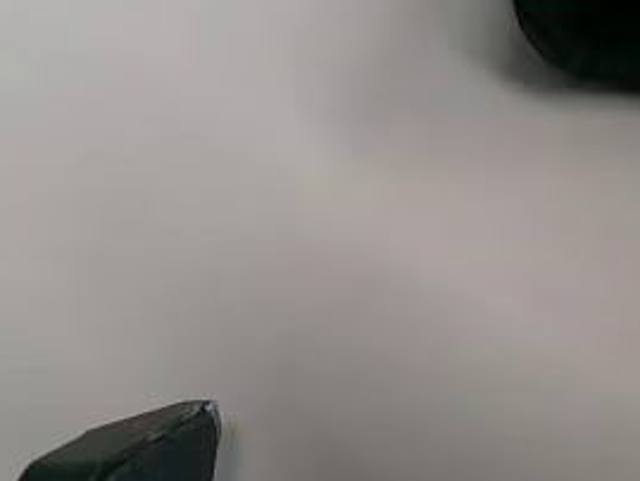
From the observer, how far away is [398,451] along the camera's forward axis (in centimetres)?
10.4

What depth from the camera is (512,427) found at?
4.05 inches

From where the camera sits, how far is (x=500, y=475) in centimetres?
10.0

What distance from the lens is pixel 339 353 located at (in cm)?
11.5

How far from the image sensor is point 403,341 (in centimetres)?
11.4

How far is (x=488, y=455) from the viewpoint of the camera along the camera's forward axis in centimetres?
10.1

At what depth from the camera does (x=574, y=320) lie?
0.362ft

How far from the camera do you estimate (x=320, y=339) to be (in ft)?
0.383

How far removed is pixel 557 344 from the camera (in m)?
0.109
